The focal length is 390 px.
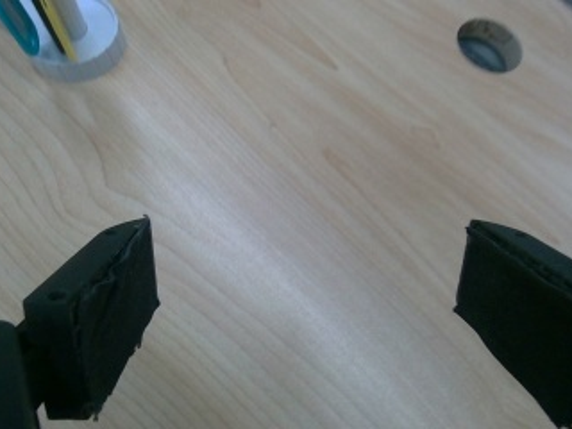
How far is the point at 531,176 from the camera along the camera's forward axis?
253 millimetres

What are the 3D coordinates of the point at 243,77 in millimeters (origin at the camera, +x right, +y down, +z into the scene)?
(-27, -87, 247)

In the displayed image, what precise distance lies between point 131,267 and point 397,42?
0.26 meters

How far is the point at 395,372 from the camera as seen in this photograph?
0.670ft

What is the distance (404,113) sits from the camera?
0.26 metres

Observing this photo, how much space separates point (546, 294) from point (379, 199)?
0.535ft

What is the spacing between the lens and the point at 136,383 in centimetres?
18.3

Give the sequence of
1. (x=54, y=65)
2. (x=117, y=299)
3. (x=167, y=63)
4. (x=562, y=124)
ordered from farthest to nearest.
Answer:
(x=562, y=124)
(x=167, y=63)
(x=54, y=65)
(x=117, y=299)

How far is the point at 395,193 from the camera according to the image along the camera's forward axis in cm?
23.6

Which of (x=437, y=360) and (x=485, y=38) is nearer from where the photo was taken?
(x=437, y=360)

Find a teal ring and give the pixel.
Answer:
[15,22]

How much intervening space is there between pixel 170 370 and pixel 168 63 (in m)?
0.18

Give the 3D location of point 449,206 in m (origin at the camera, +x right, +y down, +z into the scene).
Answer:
(0.099, -0.005, 0.239)

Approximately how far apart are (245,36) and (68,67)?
111mm

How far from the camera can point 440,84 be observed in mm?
266

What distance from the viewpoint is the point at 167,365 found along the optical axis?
18.8 centimetres

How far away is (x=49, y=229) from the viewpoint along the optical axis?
199 millimetres

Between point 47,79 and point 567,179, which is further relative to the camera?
point 567,179
